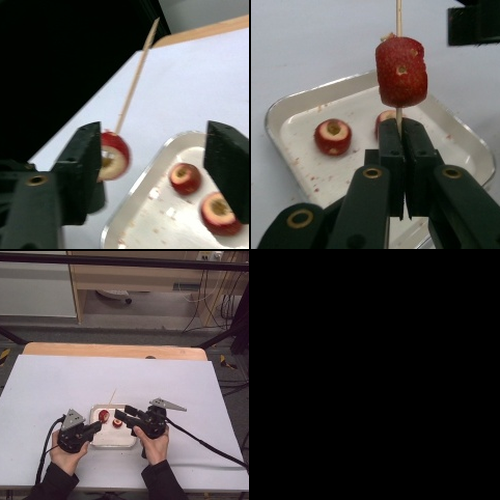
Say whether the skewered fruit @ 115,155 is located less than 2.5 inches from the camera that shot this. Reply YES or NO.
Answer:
NO
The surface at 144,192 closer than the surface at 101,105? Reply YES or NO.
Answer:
YES
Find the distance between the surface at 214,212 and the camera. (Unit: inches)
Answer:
approx. 6.3 inches
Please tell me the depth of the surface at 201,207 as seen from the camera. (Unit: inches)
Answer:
approx. 6.5 inches
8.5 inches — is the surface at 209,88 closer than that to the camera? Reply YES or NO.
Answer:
NO
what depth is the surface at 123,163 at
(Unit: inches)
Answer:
approx. 5.6 inches
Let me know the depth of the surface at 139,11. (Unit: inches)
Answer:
approx. 54.4 inches
